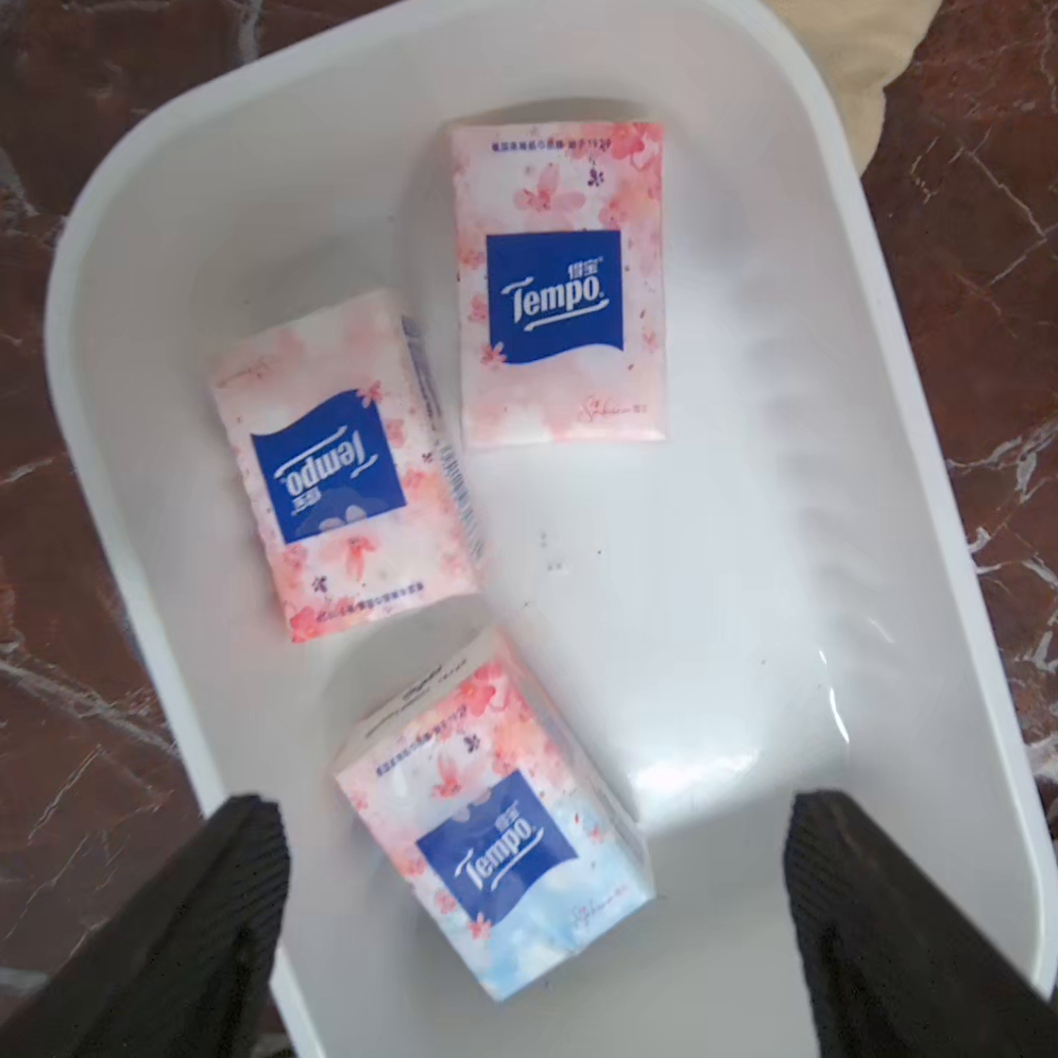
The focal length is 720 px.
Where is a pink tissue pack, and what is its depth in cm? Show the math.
Pixel: (555, 188)
Edge pixels: (460, 286), (662, 279)
Apparent span = sqrt((662 - 460)^2 + (286 - 279)^2) = 202 px
Real span: about 4.9 cm
Distance = focal length * real span / apparent span = 720 * 4.9 / 202 = 17.5 cm
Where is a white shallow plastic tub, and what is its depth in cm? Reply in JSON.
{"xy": [732, 582], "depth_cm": 20.8}
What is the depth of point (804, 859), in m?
0.090
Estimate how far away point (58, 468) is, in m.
0.210
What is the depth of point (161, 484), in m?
0.161
